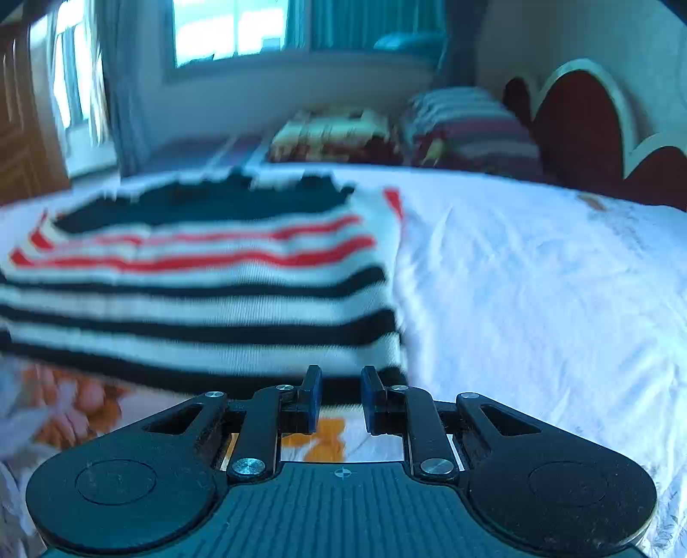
- Tell me the distance from the camera to the sweater at x=214, y=300. Tell me briefly.
- Roughly 19.9 cm from the viewpoint.
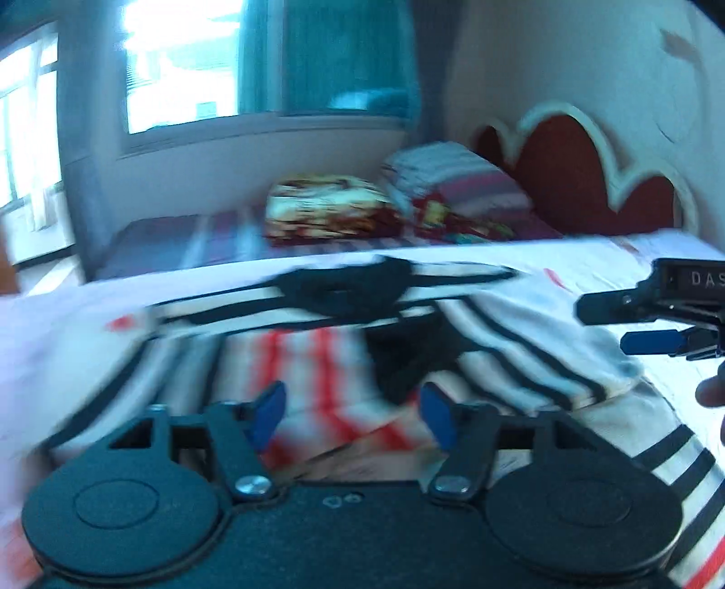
- Tell me the distance from the camera to the black sleeve cuff at x=399, y=367. Tell me briefly.
- Roughly 22.6 cm from the viewpoint.
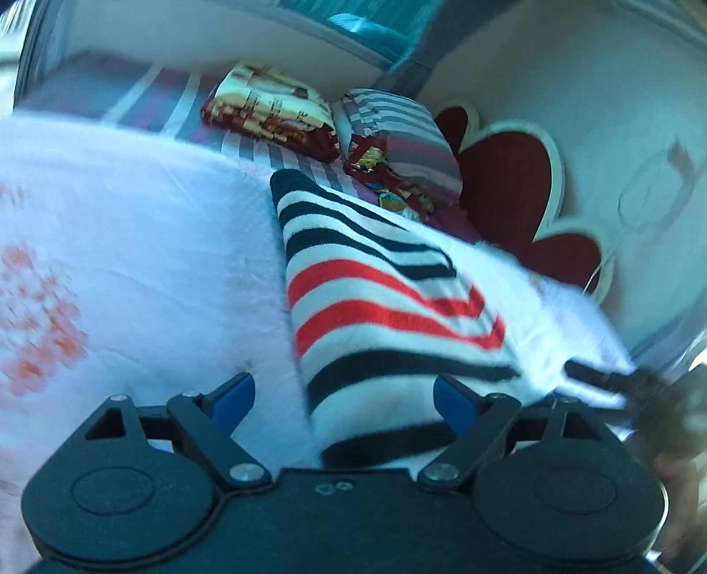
- Tell me the distance from the camera to the white sheet at x=146, y=265. Tell me briefly.
- Roughly 18.1 cm from the viewpoint.
